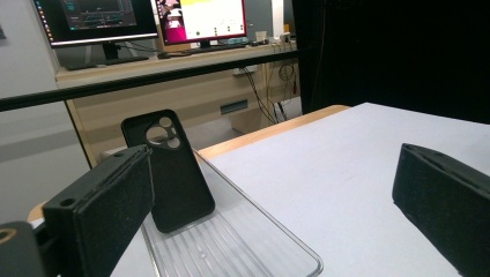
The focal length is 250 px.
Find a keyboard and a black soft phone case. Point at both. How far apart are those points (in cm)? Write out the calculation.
Keyboard: pixel (75, 66), depth ≈ 137.7 cm
Black soft phone case: pixel (184, 201), depth ≈ 32.5 cm
Difference across the image ≈ 98.8 cm
Depth difference = 137.7 − 32.5 = 105.2 cm
Total distance = √(difference across the image² + depth difference²) = √(98.8² + 105.2²) = 144.3 cm
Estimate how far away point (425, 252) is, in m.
0.248
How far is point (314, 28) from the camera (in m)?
1.482
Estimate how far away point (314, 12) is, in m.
1.437
